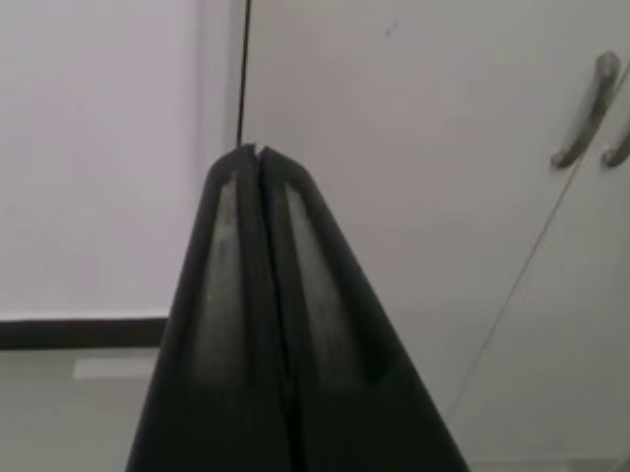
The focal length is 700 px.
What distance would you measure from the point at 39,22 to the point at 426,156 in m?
0.37

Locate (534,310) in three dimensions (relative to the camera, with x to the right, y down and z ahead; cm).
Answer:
(16.9, 5.8, 58.8)

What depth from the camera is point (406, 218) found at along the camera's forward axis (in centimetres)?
48.4

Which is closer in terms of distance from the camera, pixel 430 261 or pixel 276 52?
pixel 276 52

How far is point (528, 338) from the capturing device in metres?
0.62

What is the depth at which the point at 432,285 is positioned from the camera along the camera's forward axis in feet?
1.78

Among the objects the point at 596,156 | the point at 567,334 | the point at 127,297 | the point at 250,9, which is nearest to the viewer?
the point at 250,9

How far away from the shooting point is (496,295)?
56.6 centimetres

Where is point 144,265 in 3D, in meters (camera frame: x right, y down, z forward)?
(-0.210, 0.036, 0.827)

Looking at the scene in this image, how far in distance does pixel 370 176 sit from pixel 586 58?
137 mm

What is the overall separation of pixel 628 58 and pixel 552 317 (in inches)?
9.54

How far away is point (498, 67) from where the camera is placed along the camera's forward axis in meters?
0.41

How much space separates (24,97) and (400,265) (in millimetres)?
387

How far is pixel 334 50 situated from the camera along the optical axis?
374 millimetres

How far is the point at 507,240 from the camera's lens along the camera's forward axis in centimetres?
51.9

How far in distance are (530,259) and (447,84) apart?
0.606 ft

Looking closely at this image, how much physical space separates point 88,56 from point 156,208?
0.20 m

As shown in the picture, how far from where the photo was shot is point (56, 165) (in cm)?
69.3

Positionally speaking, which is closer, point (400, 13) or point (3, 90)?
point (400, 13)

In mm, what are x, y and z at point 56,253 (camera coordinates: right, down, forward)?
(-306, 21, 785)

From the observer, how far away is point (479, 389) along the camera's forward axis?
2.210ft

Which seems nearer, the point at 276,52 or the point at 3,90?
the point at 276,52

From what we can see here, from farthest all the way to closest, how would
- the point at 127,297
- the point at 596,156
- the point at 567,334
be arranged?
the point at 127,297
the point at 567,334
the point at 596,156
